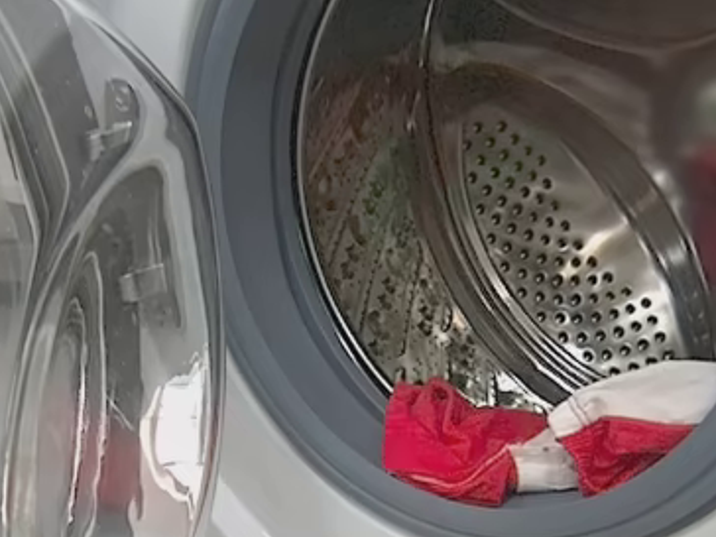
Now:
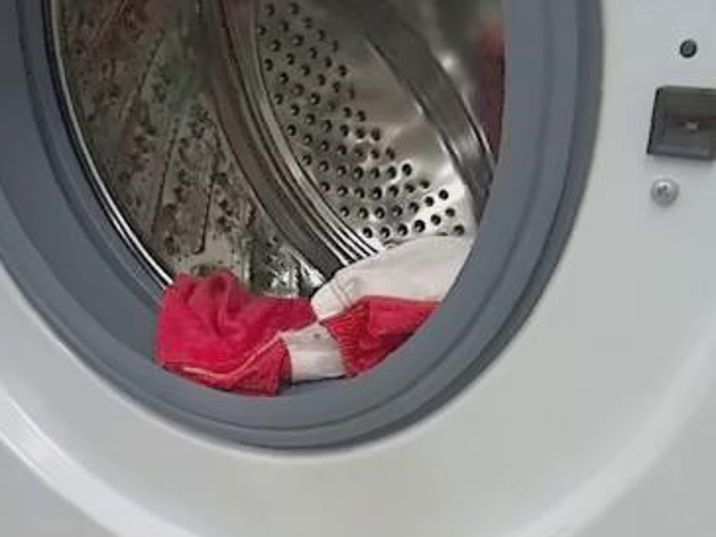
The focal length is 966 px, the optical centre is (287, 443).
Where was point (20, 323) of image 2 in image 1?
[249, 422]
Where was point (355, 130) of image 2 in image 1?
[556, 240]
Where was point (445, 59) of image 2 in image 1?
[657, 175]
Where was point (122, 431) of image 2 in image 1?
[341, 529]
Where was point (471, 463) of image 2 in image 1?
out of view
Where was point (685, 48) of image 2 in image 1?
out of view
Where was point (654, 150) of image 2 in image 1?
out of view
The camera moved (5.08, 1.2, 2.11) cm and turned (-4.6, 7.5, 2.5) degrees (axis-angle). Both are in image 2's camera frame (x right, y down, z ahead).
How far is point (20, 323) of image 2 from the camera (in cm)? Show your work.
Match in image 1: (249, 422)
Lens distortion: small
With the camera's turn undone = (249, 422) rotated by (4.6, -7.5, -2.5) degrees = (118, 348)
Disparity in x = 118 - 20 = 98 px
Pixels from centre = 118 - 287 = -169 px
Depth = (focal length * move right - pixels from centre * move ahead) / disparity = (966 * 5.08 - (-169) * 2.11) / 98 = (4907.28 - (-356.59)) / 98 = 5263.87 / 98 = 53.7 cm
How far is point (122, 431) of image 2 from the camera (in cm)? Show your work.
Match in image 1: (341, 529)
Lens distortion: small
With the camera's turn undone = (341, 529) rotated by (4.6, -7.5, -2.5) degrees = (216, 452)
Disparity in x = 216 - 122 = 94 px
Pixels from centre = 216 - 287 = -71 px
Depth = (focal length * move right - pixels from centre * move ahead) / disparity = (966 * 5.08 - (-71) * 2.11) / 94 = (4907.28 - (-149.81)) / 94 = 5057.09 / 94 = 53.8 cm
